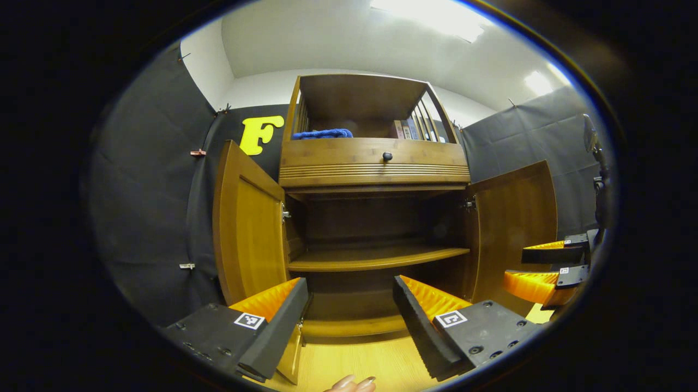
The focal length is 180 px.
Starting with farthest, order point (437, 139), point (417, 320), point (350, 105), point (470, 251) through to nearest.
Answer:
point (350, 105)
point (437, 139)
point (470, 251)
point (417, 320)

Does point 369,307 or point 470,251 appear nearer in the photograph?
point 470,251

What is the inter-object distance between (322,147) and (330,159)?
49mm

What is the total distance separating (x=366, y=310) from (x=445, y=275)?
1.106 ft

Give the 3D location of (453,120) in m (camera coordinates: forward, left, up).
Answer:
(1.277, -1.002, 0.833)

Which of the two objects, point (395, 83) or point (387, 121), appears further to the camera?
point (387, 121)

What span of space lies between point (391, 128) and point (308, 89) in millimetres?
478

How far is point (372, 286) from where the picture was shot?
69.2 centimetres

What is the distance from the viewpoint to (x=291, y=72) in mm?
1258

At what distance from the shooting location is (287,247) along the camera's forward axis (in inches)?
15.81

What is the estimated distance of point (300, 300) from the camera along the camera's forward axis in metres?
0.122

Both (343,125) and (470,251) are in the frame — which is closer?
(470,251)

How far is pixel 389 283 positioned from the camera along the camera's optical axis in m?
0.703

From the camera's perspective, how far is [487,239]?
361 millimetres

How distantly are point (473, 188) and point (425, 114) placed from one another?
0.597 m

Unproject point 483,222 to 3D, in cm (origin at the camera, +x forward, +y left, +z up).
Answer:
(38.3, -38.5, -7.9)

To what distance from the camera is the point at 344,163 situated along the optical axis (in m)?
0.435

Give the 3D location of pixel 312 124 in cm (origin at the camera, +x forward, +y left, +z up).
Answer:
(88.8, 19.8, 47.1)

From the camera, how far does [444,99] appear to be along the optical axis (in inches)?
62.53

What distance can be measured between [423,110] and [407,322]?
1023mm

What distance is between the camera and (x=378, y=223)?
72.0 cm

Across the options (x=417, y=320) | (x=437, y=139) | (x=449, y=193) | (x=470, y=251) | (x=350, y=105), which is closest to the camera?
(x=417, y=320)

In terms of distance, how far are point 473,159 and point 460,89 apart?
1.576m
